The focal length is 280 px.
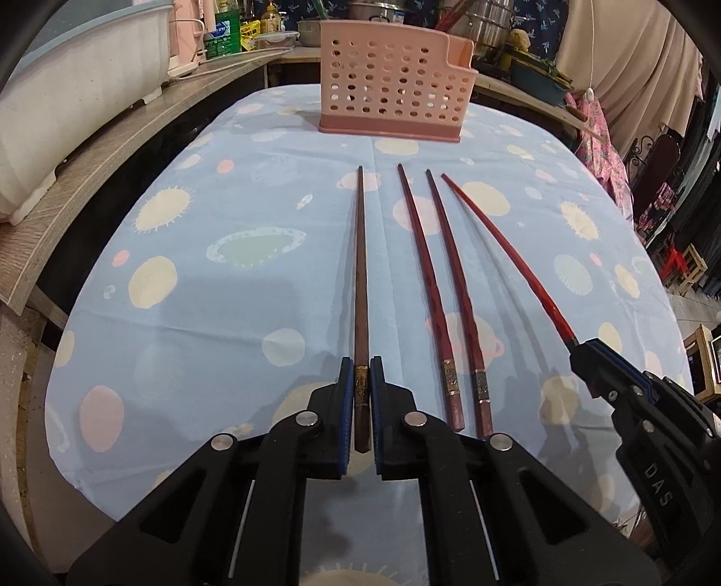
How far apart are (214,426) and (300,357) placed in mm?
62

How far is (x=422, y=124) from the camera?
0.953 ft

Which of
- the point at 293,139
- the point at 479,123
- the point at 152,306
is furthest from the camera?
the point at 479,123

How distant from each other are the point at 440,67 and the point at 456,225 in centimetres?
19.5

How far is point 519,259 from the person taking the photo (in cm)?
18.5

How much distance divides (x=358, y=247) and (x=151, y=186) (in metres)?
0.254

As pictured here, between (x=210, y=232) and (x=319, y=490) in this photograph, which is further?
(x=210, y=232)

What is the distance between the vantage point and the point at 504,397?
0.138m

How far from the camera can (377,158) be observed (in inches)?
10.32

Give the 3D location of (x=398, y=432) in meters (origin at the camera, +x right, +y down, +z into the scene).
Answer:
(0.011, 0.043, 0.077)

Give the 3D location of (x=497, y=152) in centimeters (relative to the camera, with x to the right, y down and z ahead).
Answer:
(18.5, -19.1, 31.0)

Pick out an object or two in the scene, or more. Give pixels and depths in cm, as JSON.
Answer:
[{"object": "brown chopstick", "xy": [360, 280], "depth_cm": 17.4}, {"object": "worktop", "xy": [225, 315], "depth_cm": 15.5}, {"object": "pink perforated utensil basket", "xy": [392, 85], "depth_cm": 24.6}]

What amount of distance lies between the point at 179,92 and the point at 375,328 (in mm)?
458

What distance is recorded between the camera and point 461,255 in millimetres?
195

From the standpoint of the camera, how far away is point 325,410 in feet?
0.283

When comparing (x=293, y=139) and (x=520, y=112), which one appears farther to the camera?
(x=520, y=112)

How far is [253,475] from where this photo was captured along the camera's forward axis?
2.54 inches

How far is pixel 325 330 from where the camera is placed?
0.156 m
